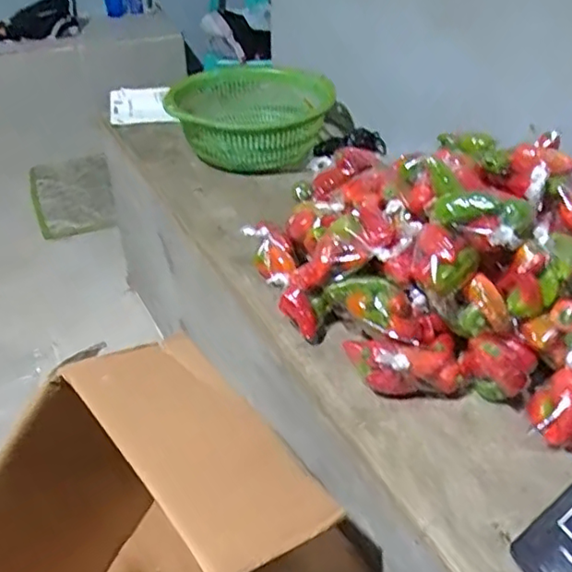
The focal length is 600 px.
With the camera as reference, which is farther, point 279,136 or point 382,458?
point 279,136

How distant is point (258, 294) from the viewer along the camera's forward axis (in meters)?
0.827

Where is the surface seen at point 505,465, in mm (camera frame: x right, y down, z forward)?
(221, 181, 608)

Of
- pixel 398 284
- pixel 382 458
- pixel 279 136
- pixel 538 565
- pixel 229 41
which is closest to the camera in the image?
pixel 538 565

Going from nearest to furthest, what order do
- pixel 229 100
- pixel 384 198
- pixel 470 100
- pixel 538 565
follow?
pixel 538 565
pixel 384 198
pixel 229 100
pixel 470 100

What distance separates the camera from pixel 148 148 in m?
1.225

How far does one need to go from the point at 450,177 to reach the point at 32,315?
130.7cm

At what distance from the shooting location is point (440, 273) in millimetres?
659

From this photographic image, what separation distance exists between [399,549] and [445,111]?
1.068 m

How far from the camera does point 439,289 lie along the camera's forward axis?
65.8 centimetres

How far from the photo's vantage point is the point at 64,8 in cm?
212.3

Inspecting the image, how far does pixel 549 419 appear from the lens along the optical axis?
0.621 m

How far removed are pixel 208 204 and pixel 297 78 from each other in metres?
0.348

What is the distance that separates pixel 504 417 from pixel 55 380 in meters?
0.490

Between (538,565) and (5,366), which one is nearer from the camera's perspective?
(538,565)

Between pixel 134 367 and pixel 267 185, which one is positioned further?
pixel 267 185

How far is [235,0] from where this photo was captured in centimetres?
237.1

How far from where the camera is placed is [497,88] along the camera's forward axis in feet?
4.419

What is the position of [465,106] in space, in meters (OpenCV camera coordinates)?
(0.410, -0.410, 1.386)

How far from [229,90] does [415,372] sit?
2.634ft

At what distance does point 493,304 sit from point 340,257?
18.1 cm

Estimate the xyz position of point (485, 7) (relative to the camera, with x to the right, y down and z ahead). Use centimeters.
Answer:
(42.9, -59.7, 130.5)

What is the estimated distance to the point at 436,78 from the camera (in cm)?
137.8
